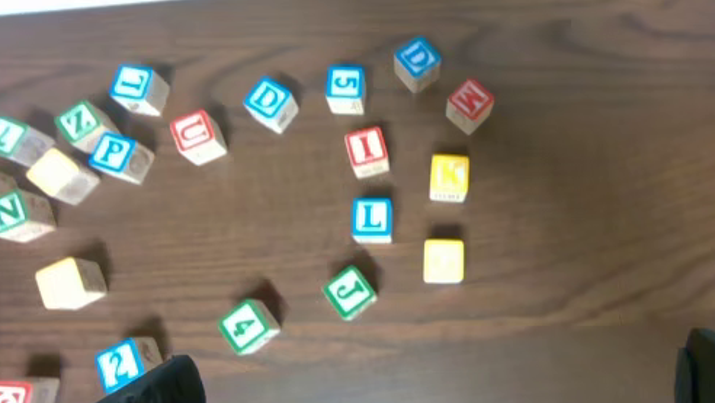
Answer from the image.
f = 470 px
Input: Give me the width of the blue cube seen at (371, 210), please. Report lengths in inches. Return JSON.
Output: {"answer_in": 1.3}
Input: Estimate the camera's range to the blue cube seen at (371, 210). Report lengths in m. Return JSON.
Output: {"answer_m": 0.374}
